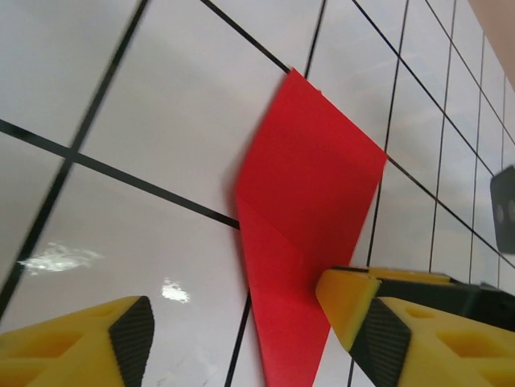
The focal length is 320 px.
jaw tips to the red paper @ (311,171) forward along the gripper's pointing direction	115 mm
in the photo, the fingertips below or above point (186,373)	above
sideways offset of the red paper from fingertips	32 mm right
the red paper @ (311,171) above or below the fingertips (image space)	above
